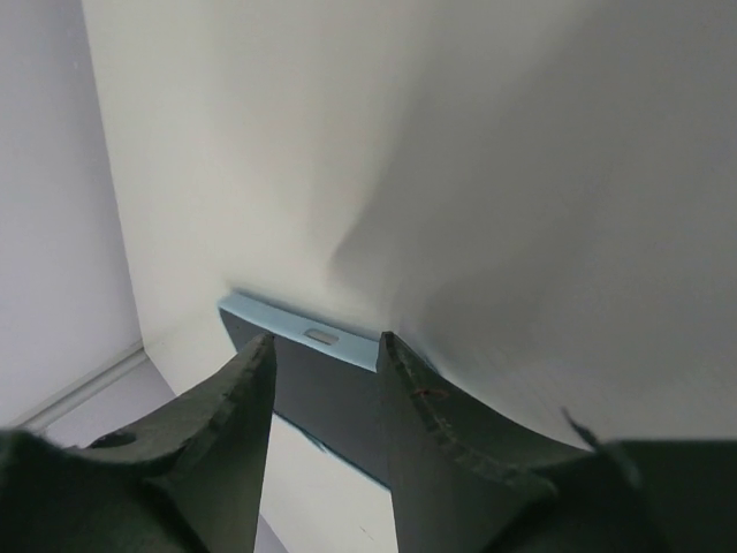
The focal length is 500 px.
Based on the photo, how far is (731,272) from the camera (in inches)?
2.99

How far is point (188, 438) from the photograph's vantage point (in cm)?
7.0

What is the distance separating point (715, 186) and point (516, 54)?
0.116ft

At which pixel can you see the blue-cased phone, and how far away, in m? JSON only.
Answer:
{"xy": [335, 386], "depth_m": 0.195}

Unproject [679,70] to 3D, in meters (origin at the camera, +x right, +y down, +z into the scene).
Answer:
(0.041, -0.027, 0.068)

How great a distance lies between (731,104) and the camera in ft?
0.215

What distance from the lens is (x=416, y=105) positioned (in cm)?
10.4

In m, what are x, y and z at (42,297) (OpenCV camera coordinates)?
(-0.335, 0.022, 0.484)

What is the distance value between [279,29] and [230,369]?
87 millimetres

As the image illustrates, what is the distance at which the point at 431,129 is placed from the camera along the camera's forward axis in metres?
0.104

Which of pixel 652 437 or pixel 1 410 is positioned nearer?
pixel 652 437

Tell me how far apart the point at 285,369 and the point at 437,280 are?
119mm

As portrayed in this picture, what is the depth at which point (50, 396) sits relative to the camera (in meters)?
0.695

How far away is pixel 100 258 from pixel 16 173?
0.166m

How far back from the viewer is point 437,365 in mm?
151

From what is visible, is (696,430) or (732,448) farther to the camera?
(696,430)

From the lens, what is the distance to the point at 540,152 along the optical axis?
8.8 centimetres

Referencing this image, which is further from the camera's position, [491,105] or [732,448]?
[491,105]
